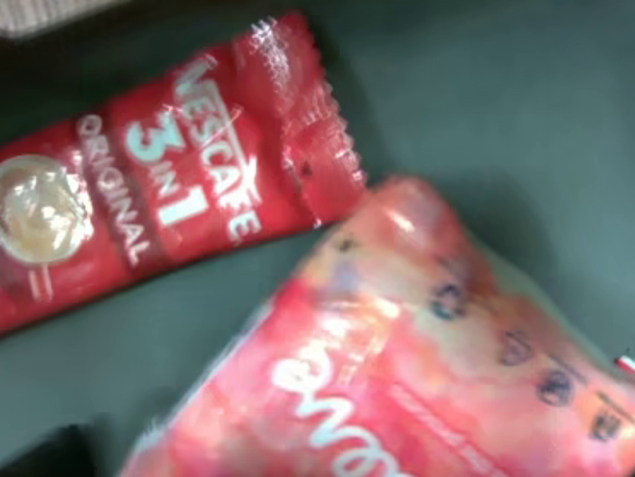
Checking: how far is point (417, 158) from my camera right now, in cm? Approximately 9.7 centimeters.
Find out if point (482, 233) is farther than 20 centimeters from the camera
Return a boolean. False
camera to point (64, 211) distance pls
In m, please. Approximately 0.094 meters.
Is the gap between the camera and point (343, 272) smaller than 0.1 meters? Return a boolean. True
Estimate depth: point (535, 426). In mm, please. Approximately 67 millimeters.
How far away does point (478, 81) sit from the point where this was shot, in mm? Approximately 95 millimeters.
